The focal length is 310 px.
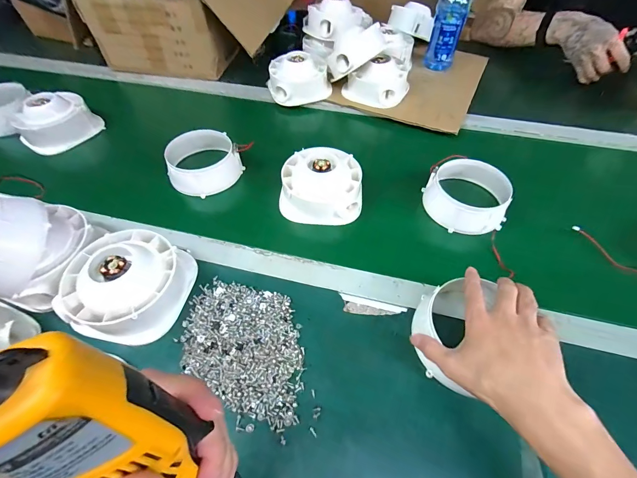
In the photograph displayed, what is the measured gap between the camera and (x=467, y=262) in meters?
0.512

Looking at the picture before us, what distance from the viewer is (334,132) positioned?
29.65 inches

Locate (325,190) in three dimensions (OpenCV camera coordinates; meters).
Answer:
(0.011, -0.076, 0.476)

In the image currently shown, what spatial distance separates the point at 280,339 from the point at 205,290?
0.124 meters

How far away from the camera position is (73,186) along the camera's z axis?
66.7cm

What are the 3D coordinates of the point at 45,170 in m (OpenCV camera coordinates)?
(-0.547, -0.137, 0.612)

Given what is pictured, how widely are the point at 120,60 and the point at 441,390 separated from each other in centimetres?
93.3

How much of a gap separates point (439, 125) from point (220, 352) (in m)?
0.584

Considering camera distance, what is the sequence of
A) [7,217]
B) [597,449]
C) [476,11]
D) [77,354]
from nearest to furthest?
1. [77,354]
2. [597,449]
3. [7,217]
4. [476,11]

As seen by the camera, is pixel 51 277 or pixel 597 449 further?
pixel 51 277

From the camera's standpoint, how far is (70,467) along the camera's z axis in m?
0.100

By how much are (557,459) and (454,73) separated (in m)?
0.814

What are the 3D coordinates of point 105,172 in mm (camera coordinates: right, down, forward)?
(-500, -155, 717)

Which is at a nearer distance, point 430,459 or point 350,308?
point 430,459

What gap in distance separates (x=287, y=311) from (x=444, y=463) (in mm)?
225

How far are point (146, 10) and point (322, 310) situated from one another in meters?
0.706

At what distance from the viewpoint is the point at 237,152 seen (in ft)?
1.755

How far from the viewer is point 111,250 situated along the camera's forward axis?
371 mm

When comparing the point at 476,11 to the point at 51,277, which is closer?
the point at 51,277

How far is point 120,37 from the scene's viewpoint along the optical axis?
0.681m

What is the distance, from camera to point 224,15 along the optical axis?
2.556ft

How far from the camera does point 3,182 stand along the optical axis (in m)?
0.405

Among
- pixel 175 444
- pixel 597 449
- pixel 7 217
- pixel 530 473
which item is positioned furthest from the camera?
pixel 7 217
